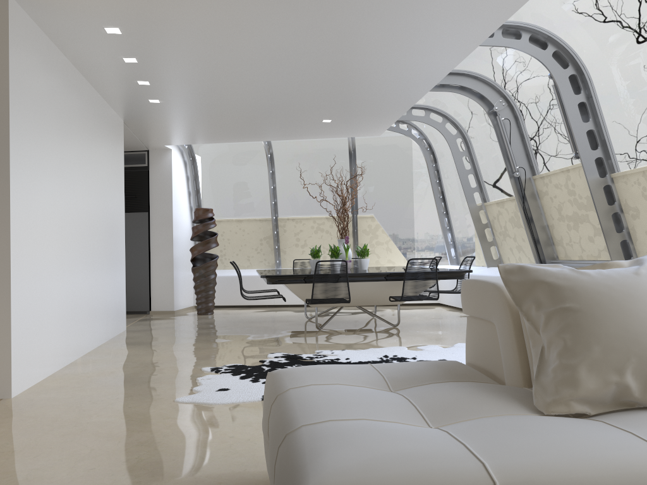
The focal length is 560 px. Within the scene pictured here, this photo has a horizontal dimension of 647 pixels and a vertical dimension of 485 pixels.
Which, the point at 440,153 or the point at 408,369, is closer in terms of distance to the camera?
the point at 408,369

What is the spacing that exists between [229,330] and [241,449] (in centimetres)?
469

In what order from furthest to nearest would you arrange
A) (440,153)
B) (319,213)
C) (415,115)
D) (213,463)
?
(319,213), (440,153), (415,115), (213,463)

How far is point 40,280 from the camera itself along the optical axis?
4.55 meters

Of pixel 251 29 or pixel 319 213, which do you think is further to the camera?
pixel 319 213

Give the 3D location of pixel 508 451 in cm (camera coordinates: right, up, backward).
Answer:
(45, -51, -135)

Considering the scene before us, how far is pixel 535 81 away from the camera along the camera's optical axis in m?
6.48

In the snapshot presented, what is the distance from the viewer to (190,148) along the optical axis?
34.6ft

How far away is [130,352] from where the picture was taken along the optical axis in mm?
5854

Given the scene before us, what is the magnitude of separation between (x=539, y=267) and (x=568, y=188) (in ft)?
16.6

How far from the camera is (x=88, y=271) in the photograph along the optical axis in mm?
5935

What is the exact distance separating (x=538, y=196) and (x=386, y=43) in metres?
3.23

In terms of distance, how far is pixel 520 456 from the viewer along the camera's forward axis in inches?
52.2

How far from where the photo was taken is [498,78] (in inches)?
273

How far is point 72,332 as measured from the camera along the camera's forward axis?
5.36m

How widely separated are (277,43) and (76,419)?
3521 millimetres

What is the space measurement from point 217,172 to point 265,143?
1.28 m

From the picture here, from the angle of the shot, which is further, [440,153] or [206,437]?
[440,153]

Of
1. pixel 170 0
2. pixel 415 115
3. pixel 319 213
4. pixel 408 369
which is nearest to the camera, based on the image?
pixel 408 369

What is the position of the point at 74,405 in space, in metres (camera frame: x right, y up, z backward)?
(-1.66, -1.09, -3.72)

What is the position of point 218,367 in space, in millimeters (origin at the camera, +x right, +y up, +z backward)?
(-912, -1087, -4856)

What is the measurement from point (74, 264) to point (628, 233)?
559 centimetres

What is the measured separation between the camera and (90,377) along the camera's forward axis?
15.2ft
